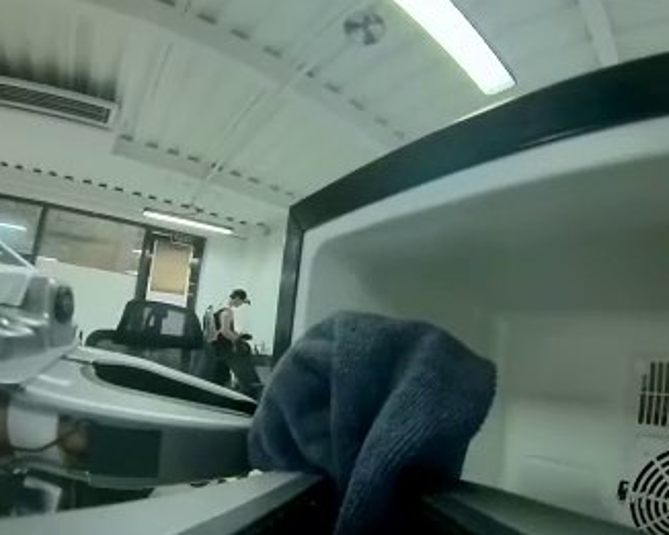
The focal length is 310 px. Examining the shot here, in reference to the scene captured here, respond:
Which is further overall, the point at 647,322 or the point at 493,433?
the point at 493,433

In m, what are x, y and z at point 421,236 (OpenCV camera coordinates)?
(0.036, -0.013, 0.127)

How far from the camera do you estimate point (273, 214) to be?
4424mm

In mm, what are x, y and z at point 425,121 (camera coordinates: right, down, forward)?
(734, -1226, 2446)

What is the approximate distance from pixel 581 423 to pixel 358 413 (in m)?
0.227

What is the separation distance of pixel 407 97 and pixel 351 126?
474 millimetres

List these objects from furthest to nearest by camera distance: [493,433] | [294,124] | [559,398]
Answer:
[294,124] → [493,433] → [559,398]

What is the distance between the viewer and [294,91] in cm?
207.2

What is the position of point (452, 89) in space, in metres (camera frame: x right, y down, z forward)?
(0.815, -1.306, 2.034)

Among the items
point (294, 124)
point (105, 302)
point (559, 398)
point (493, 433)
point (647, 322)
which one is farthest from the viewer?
point (105, 302)

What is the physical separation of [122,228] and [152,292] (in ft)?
3.373

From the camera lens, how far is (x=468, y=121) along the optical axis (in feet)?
0.317

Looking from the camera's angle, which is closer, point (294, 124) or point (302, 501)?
point (302, 501)

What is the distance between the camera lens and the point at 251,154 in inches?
129.07

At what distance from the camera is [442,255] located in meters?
0.142

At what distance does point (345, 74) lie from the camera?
2.091 meters

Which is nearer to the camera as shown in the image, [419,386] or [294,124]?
[419,386]

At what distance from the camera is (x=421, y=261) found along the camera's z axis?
15.2 cm

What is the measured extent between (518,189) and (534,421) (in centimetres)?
23.6

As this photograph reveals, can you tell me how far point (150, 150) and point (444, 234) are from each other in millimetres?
3876

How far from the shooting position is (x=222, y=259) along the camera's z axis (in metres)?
4.607

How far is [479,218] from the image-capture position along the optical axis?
0.104 m

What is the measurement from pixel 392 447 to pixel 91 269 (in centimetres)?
499.2
